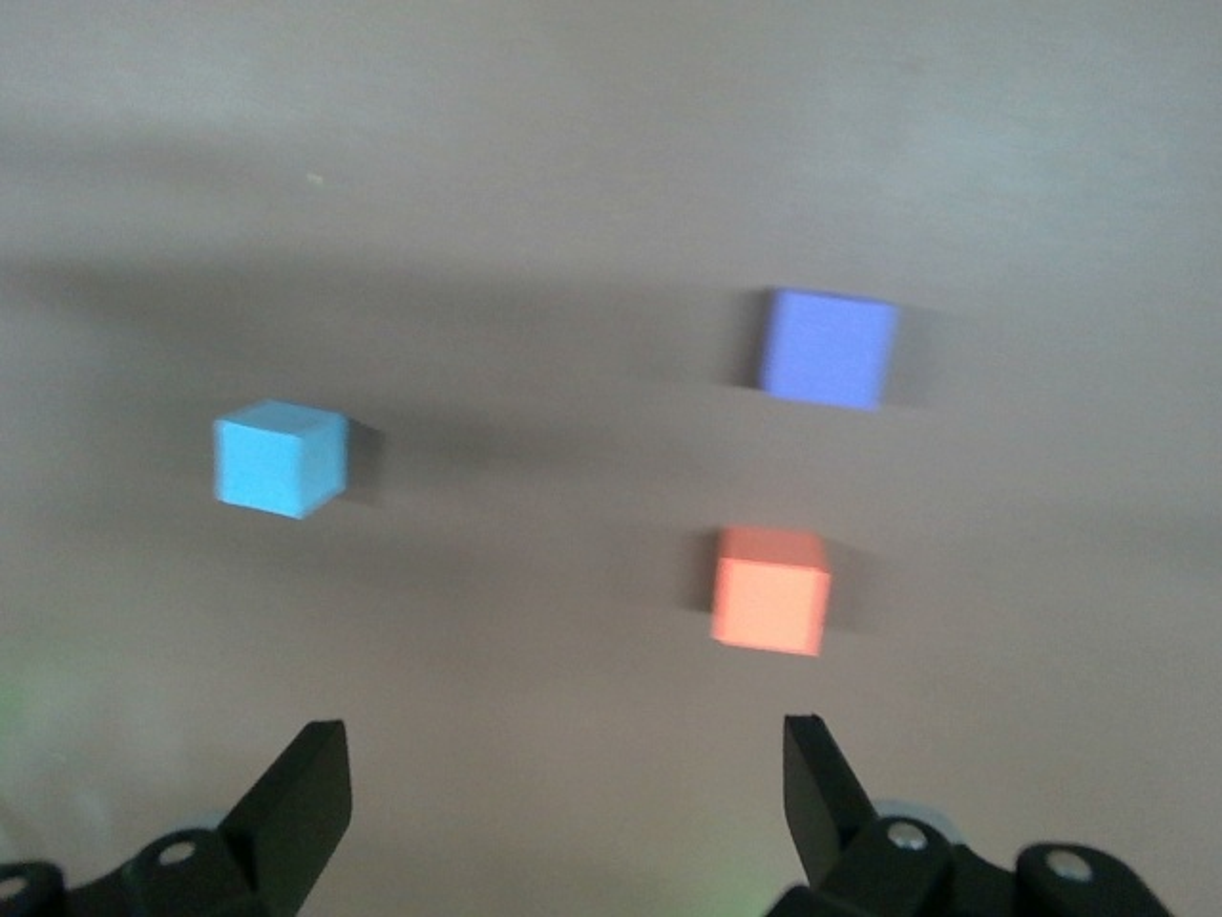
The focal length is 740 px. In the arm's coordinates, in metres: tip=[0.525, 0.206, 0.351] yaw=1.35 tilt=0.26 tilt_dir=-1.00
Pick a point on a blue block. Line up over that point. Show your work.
Blue block: at (281, 453)
Spot straight below the gripper: (690, 397)
Error right in the picture ~ -0.265 m
Error up in the picture ~ -0.032 m
Picture right, in the arm's axes = (cos(yaw), sin(yaw)) = (cos(1.35), sin(1.35)) = (0.219, 0.976)
Picture up, in the arm's axes = (-sin(yaw), cos(yaw)) = (-0.976, 0.219)
Move = error right * picture right + error up * picture up = -0.265 * (0.219, 0.976) + (-0.032) * (-0.976, 0.219) = (-0.027, -0.266) m
New position = tip + move = (0.525, 0.206) + (-0.027, -0.266) = (0.498, -0.060) m
Length of the move = sqrt((-0.027)**2 + (-0.266)**2) = 0.267 m
Already lined up (within 0.02 m)? 0.267 >= 0.02, so no
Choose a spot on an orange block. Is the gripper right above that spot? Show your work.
Orange block: at (774, 577)
Spot straight below the gripper: (690, 397)
Error right in the picture ~ 0.059 m
Error up in the picture ~ -0.103 m
Picture right, in the arm's axes = (cos(yaw), sin(yaw)) = (cos(1.35), sin(1.35)) = (0.219, 0.976)
Picture up, in the arm's axes = (-sin(yaw), cos(yaw)) = (-0.976, 0.219)
Move = error right * picture right + error up * picture up = 0.059 * (0.219, 0.976) + (-0.103) * (-0.976, 0.219) = (0.113, 0.035) m
New position = tip + move = (0.525, 0.206) + (0.113, 0.035) = (0.638, 0.241) m
Length of the move = sqrt(0.113**2 + 0.035**2) = 0.118 m
Lined up (within 0.02 m)? 0.118 >= 0.02, so no
